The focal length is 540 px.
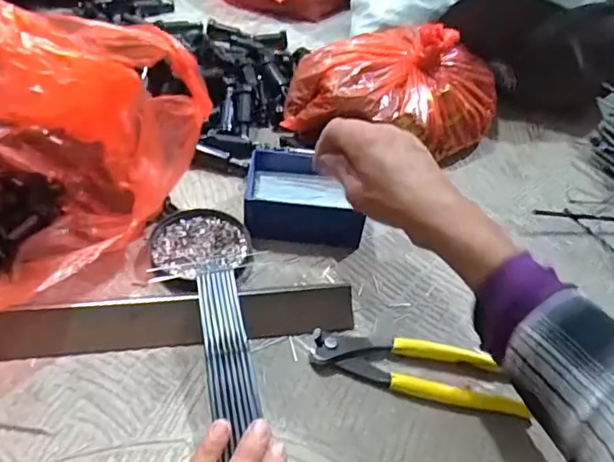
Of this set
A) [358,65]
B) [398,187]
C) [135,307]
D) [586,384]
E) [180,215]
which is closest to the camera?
[586,384]

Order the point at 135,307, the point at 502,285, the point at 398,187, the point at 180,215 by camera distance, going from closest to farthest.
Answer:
the point at 502,285 < the point at 398,187 < the point at 135,307 < the point at 180,215

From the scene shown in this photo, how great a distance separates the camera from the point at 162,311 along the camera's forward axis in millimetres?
407

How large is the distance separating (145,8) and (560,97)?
24.30 inches

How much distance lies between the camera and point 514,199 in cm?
59.9

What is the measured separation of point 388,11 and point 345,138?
0.475m

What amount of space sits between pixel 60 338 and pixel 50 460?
8.7 centimetres

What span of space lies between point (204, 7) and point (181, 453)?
749 mm

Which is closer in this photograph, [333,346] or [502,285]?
[502,285]

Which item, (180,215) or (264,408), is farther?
(180,215)

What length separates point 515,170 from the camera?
63.4 cm

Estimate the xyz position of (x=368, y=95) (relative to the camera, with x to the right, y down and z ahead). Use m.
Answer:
(0.063, -0.139, 0.561)

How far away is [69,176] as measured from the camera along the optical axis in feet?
1.634

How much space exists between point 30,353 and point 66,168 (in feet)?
0.626

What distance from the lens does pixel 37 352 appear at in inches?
15.38

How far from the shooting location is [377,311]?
0.453 meters

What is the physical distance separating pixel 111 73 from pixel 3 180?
5.36 inches

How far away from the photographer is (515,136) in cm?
70.8

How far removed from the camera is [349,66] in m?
0.583

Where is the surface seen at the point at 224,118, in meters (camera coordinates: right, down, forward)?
(-0.094, -0.128, 0.617)

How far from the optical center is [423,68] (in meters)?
0.618

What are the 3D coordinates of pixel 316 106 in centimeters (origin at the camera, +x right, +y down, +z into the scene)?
(1.0, -13.0, 57.2)
